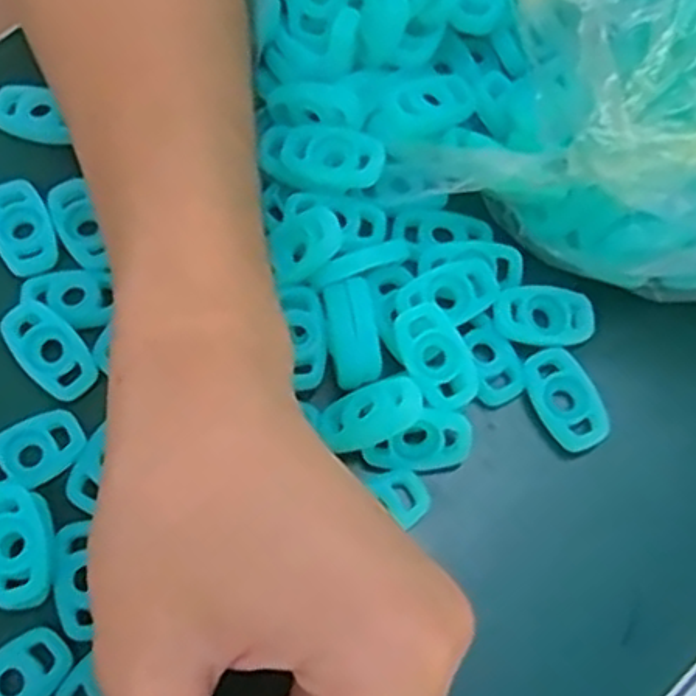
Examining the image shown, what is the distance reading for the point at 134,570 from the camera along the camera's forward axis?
18.8 cm

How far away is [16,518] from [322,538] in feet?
0.33

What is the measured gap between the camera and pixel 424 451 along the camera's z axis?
26.5cm

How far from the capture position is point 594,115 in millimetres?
229

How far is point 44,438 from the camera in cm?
25.8

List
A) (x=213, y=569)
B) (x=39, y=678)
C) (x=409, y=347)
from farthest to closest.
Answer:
(x=409, y=347) → (x=39, y=678) → (x=213, y=569)

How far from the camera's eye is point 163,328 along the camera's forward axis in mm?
210

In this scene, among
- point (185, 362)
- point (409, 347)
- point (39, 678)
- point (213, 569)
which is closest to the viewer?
point (213, 569)

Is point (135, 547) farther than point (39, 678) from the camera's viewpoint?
No

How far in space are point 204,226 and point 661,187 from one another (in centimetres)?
12.0

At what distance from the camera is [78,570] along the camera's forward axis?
9.64 inches

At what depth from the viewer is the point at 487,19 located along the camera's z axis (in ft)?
0.98

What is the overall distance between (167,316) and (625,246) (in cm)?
13.7

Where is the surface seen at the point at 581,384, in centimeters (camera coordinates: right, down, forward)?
(7.0, 1.1, 27.4)

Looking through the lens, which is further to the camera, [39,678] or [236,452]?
[39,678]

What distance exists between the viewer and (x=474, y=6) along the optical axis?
0.30 m

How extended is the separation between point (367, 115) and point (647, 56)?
0.09 meters

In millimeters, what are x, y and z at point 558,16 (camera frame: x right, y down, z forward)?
(52, -82, 228)

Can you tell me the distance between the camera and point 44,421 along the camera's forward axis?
10.16 inches

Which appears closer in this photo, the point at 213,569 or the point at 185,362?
the point at 213,569

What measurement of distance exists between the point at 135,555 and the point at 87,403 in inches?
3.39

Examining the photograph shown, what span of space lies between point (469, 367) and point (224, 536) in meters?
0.11

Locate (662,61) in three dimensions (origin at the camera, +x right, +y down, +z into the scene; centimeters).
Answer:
(7.5, -6.9, 22.1)
